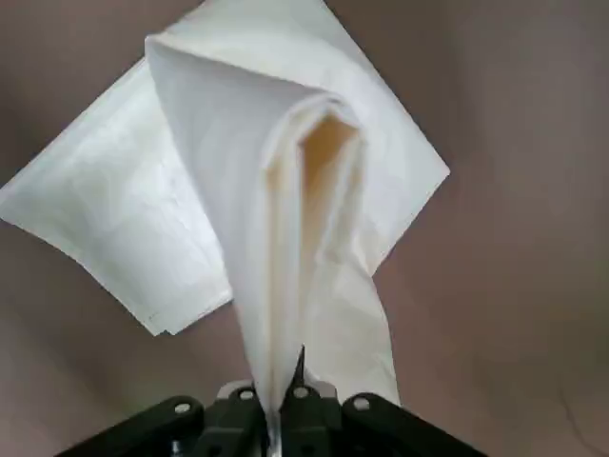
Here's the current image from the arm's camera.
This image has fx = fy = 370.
The depth of the fabric at (284, 238) is 11 centimeters.
As the crow flies, the surface at (14, 385) to the fabric at (284, 238) is 60 centimeters.
From the viewpoint of this photo, the surface at (376, 132) is 34 centimeters away.
The depth at the surface at (60, 300) is 45 centimeters.
